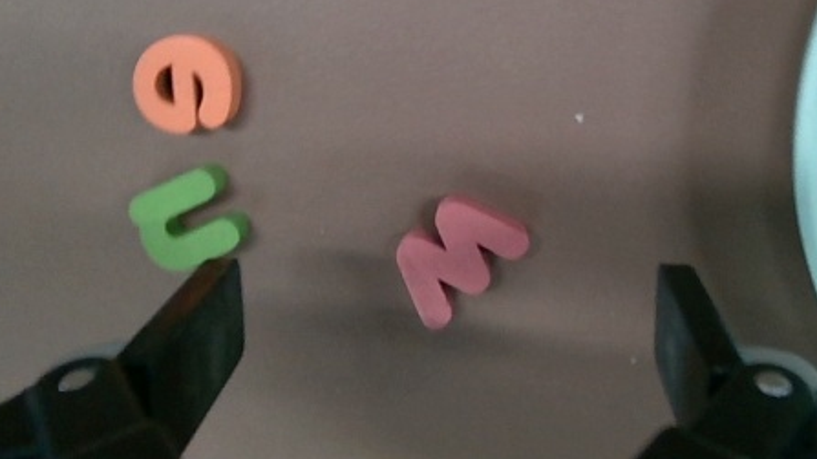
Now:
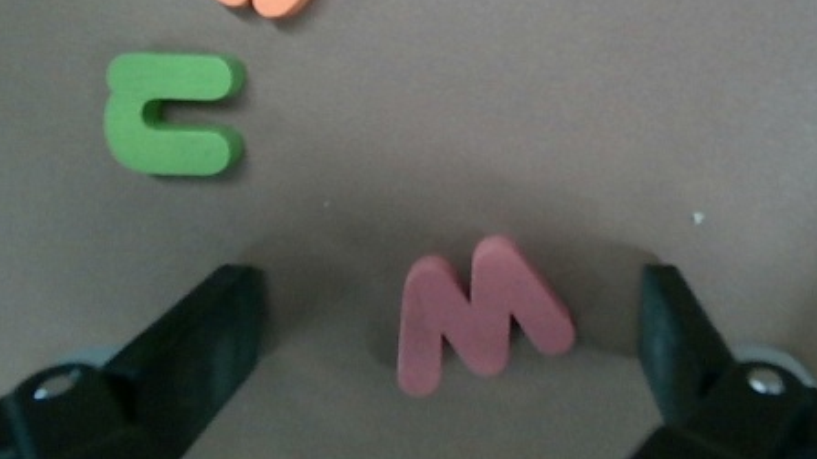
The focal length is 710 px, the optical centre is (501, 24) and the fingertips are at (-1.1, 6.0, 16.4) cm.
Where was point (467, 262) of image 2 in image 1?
[433, 224]
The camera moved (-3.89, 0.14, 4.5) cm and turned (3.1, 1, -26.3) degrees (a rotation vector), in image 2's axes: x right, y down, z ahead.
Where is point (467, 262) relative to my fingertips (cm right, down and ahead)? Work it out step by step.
Match in image 1: (433, 224)
Lens distortion: small
Corrected for the turn = (433, 224) rotated by (-3.1, -1, 26.3) degrees = (328, 210)
Disparity in x = 328 - 467 = -139 px
Pixels from centre = 328 - 501 = -173 px
Depth = (focal length * move right - pixels from centre * move ahead) / disparity = (710 * (-3.89) - (-173) * 4.5) / (-139) = (-2761.9 - (-778.5)) / (-139) = -1983.4 / (-139) = 14.3 cm
Right of the camera = (x - centre x) * depth / focal length = (467 - 501) * 14.3 / 710 = -0.7 cm
Down from the camera = (y - centre y) * depth / focal length = (262 - 24) * 14.3 / 710 = 4.8 cm
From the fingertips = (right, down, depth) - fingertips = (-0.7, 4.8, 14.3) - (-1.1, 6.0, 16.4) = (0.4, -1.2, -2.1) cm
Between the fingers? maybe
